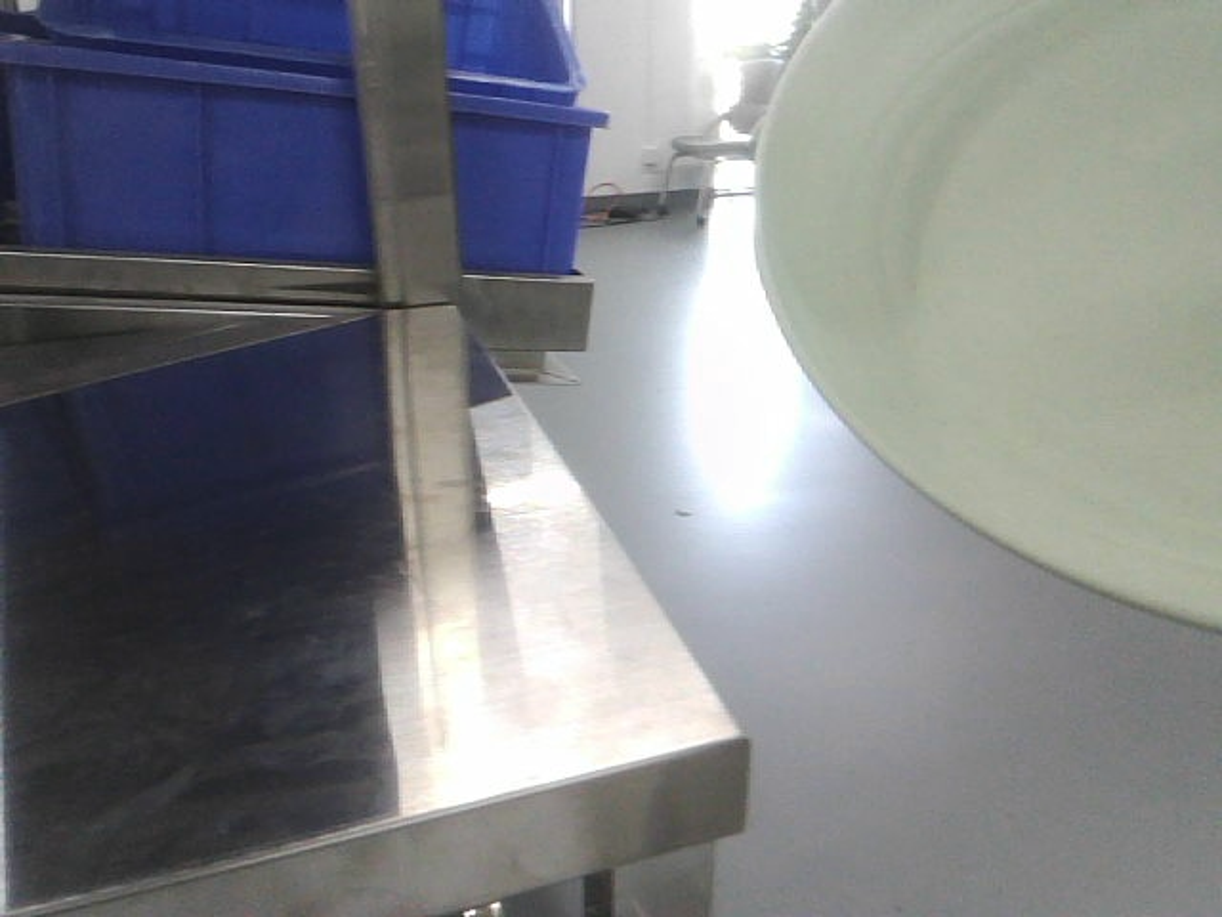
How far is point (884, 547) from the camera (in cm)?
197.0
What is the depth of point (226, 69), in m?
0.736
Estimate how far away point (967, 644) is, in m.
1.616
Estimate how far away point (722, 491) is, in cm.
218.3
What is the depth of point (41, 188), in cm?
73.5
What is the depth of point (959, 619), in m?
1.688
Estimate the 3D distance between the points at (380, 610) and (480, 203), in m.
0.561
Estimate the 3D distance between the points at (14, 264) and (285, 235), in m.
0.199
